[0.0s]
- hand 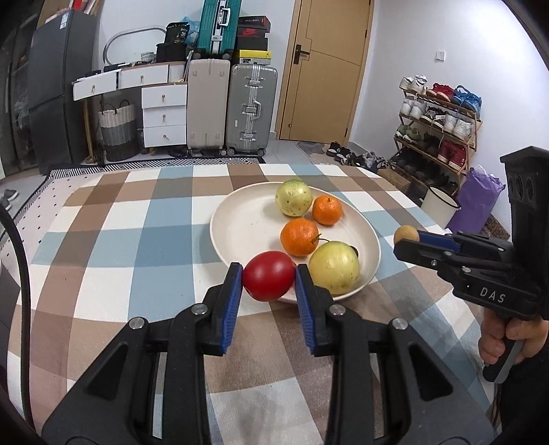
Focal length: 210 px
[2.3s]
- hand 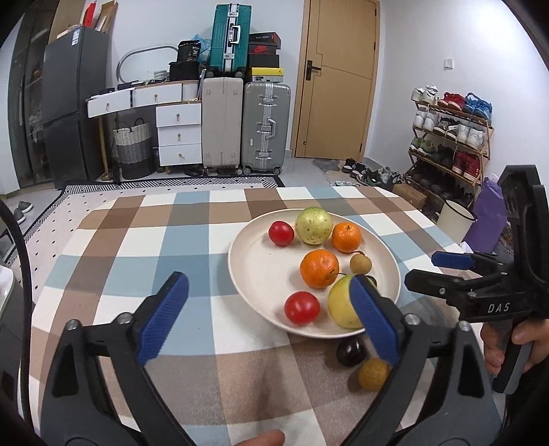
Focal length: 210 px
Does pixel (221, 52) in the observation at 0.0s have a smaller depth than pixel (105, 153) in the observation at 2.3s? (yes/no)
yes

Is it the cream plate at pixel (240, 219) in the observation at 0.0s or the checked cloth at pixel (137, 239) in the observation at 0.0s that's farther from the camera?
the cream plate

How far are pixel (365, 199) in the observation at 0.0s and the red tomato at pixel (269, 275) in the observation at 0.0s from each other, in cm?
32.1 cm

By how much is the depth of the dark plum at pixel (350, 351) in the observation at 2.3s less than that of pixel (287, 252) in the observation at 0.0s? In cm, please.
8.8 cm

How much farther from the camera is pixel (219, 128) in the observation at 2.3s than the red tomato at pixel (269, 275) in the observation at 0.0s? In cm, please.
131.1 cm

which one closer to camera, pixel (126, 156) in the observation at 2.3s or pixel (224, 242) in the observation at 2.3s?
pixel (224, 242) in the observation at 2.3s

